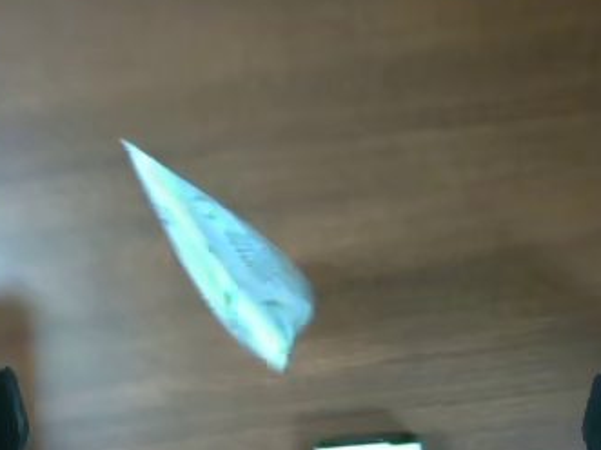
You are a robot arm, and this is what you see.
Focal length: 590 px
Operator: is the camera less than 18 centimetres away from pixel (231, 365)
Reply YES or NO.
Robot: NO
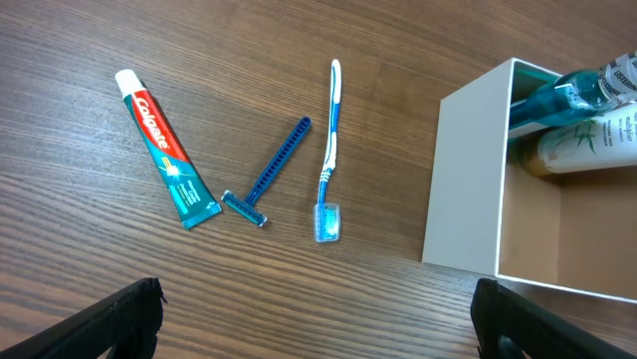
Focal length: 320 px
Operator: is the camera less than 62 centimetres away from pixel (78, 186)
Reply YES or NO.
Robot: YES
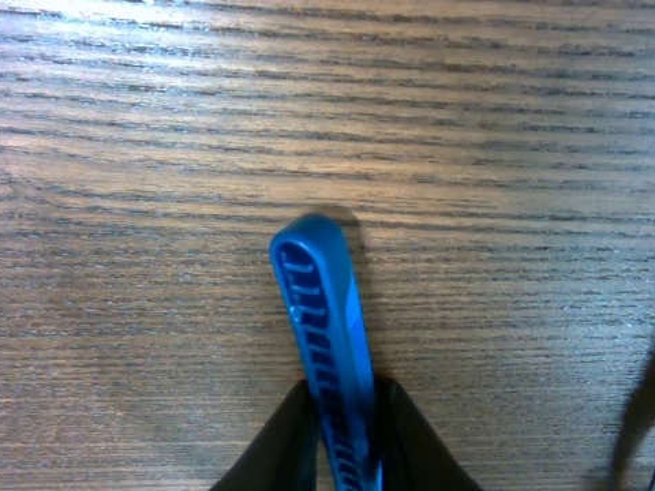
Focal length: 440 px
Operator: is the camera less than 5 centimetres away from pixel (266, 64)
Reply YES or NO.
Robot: NO
